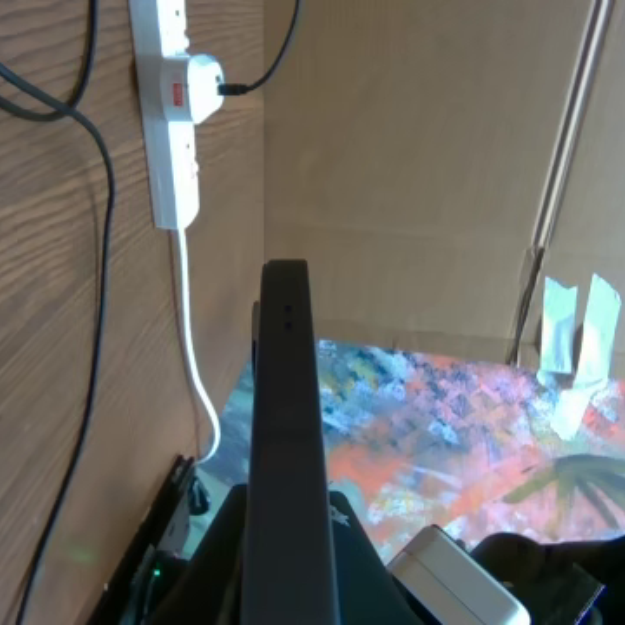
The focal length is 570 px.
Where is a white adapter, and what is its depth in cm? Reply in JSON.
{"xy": [181, 78], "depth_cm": 43.6}
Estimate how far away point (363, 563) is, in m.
0.066
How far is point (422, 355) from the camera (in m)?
0.976
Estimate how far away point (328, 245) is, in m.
0.919
